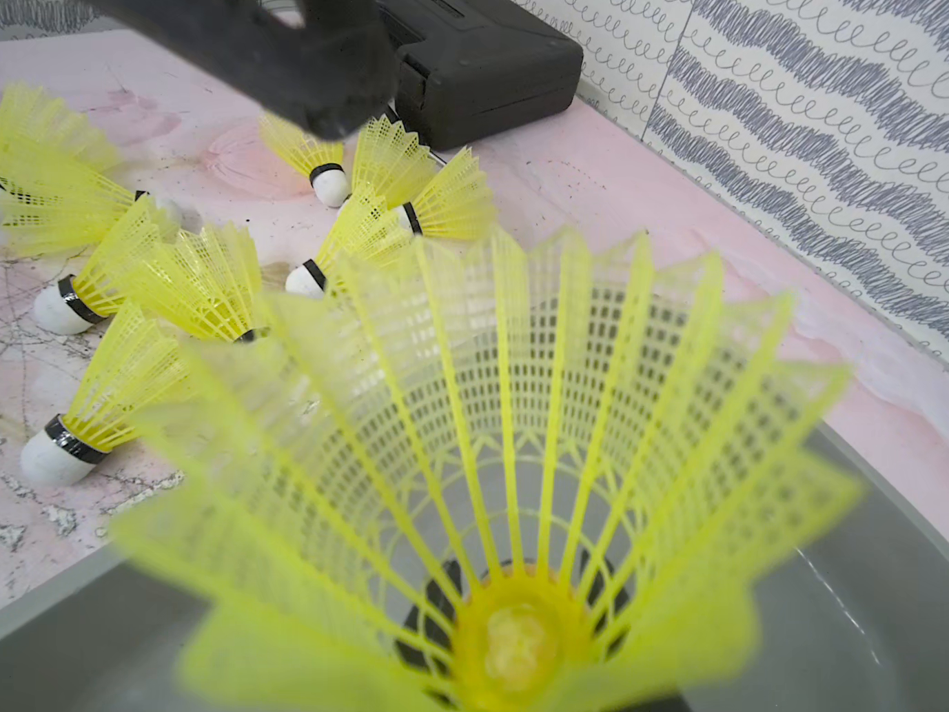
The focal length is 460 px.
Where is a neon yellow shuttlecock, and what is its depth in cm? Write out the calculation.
Position in the image: (137, 370)
Edge pixels: (57, 484), (165, 330)
Apparent span = sqrt((165 - 57)**2 + (484 - 330)**2) = 188 px
Actual span ~ 7.8 cm
Depth = focal length * actual span / apparent span = 460 * 7.8 / 188 = 19.1 cm
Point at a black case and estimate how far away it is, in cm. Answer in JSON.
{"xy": [491, 68], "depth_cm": 40.1}
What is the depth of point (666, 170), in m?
0.473
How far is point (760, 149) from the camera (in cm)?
44.3
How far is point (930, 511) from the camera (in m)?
0.286
